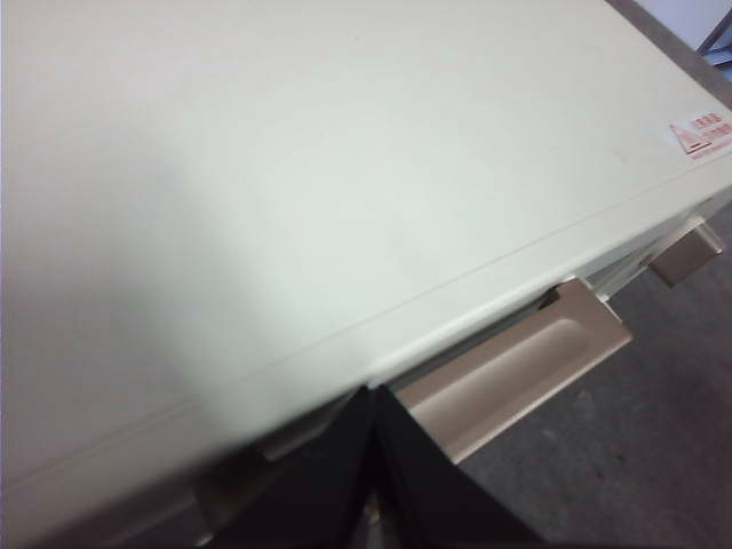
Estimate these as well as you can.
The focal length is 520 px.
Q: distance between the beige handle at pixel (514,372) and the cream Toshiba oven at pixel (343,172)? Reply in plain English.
Straight line: 7.6 centimeters.
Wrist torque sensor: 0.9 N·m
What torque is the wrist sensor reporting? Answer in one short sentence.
The wrist sensor is reporting a torque of 0.9 N·m.
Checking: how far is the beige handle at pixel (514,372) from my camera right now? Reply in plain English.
The depth is 14.7 centimeters.
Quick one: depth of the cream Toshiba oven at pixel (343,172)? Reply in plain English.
Roughly 15.5 centimeters from the viewpoint.
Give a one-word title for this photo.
Appliance
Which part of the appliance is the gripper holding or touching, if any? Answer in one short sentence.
The gripper appears to be at the long handle on the front of the appliance.
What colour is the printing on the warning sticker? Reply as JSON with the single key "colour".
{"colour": "red"}
